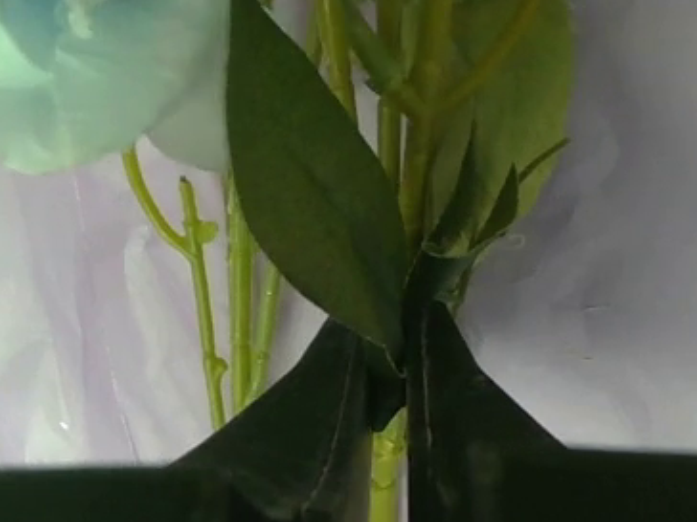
- What's nearer the camera in this picture, pixel (437, 14) or pixel (272, 287)?
- pixel (437, 14)
- i need the depth for pixel (481, 410)
- 9.2 centimeters
- Estimate the camera's range to pixel (320, 301).
- 10.3 centimeters
- What is the depth value of pixel (634, 109)?
- 12.1 centimeters
- Quick one: depth of pixel (320, 475)?
- 7.4 centimeters
- Check whether the distance from the camera to pixel (133, 65) exceeds 20 centimeters. (Y/N)
- N
